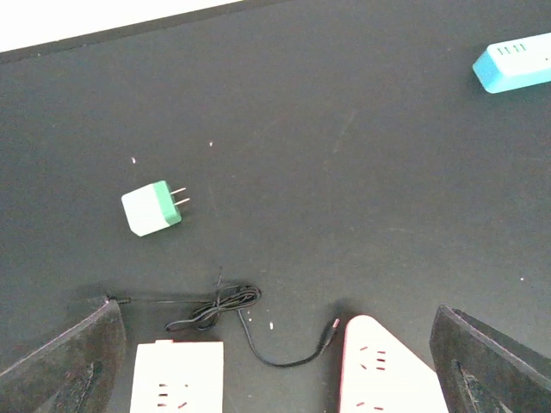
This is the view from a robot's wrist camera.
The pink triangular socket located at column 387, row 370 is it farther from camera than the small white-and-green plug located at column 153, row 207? no
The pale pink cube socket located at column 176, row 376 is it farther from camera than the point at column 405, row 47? no
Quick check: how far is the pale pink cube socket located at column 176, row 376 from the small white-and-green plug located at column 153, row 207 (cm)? around 15.2 cm
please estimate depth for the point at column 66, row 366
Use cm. around 7.1 cm
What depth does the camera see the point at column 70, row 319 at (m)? around 0.309 m
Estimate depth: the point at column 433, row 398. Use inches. around 10.2 in
